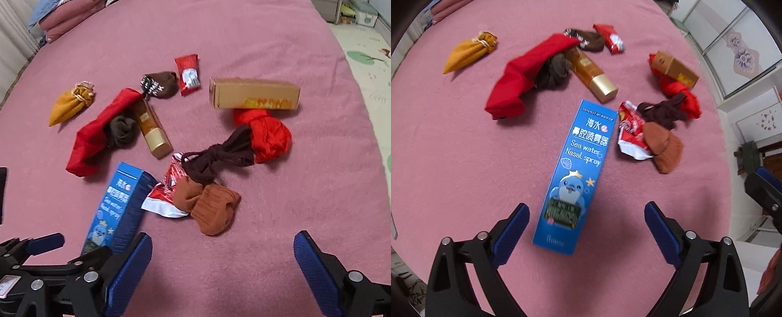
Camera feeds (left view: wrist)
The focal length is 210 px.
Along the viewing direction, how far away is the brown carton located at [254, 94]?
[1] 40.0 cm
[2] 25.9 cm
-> 2
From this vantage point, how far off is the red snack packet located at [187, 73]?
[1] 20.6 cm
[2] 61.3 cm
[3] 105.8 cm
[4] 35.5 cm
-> 4
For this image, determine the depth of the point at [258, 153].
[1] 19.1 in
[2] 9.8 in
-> 2
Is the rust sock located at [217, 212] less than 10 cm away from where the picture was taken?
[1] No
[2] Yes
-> 1
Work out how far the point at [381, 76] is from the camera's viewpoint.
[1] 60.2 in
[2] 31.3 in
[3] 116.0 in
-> 2
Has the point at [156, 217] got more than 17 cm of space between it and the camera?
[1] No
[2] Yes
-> 2
